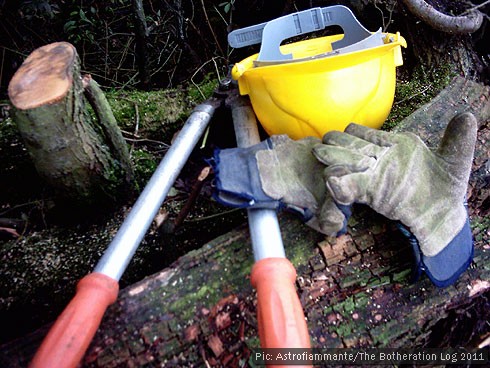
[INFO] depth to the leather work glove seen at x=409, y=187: 0.732 m
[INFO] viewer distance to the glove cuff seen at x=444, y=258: 0.736 m
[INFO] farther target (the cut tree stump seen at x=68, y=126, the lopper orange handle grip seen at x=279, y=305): the cut tree stump
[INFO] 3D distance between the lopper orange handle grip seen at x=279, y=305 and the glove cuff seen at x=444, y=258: 0.239 m
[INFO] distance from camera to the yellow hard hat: 0.801 m
